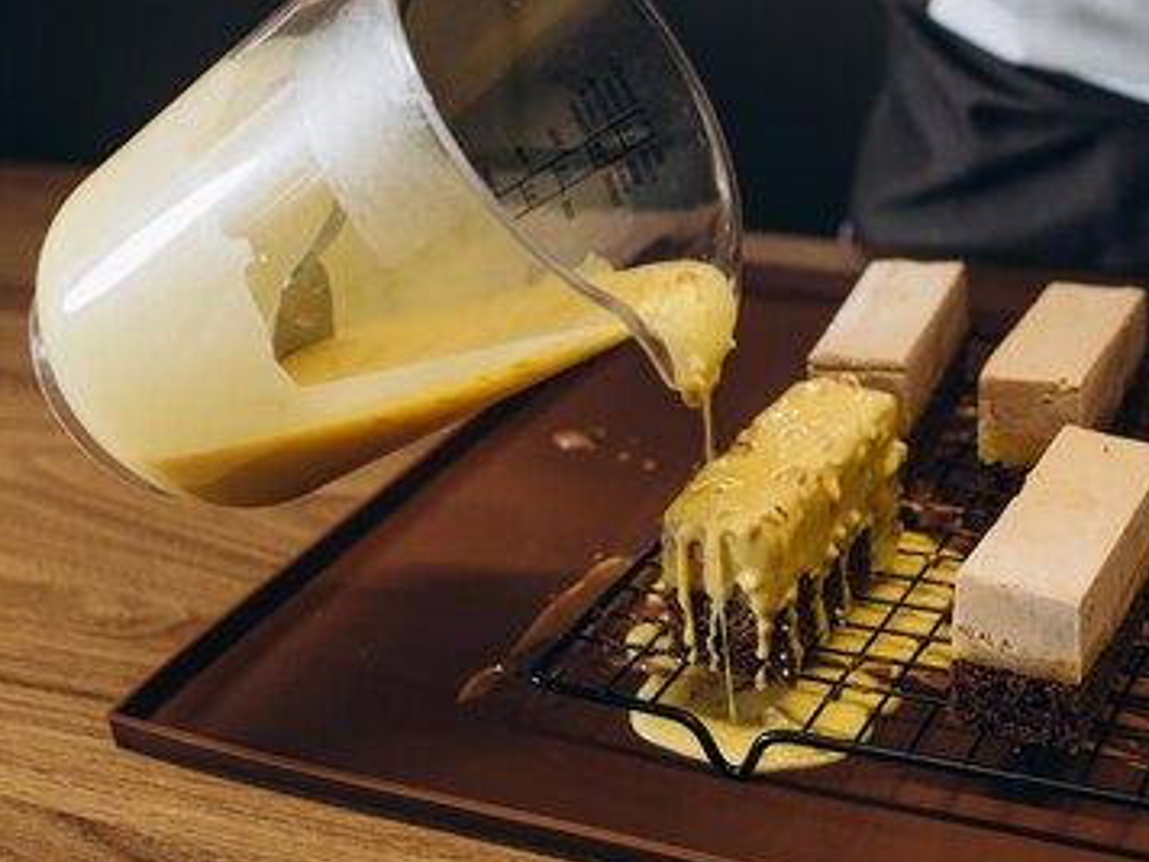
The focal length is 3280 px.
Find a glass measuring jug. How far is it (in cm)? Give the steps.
Pixel: (392, 221)
Opposite edges: (43, 389), (689, 72)
Apparent size = √((689 - 43)² + (389 - 72)²) = 720 px
True size ≈ 17.8 cm
Distance from the camera = focal length × true size / apparent size = 3280 × 17.8 / 720 = 81.1 cm
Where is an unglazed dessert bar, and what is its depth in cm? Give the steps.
Pixel: (1060, 589)
Opposite edges: (998, 734), (1121, 440)
Apparent size = √((1121 - 998)² + (734 - 440)²) = 319 px
True size ≈ 8.0 cm
Distance from the camera = focal length × true size / apparent size = 3280 × 8.0 / 319 = 82.3 cm
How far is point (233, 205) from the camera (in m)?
0.793
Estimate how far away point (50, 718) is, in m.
0.851
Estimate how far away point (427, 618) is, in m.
0.897
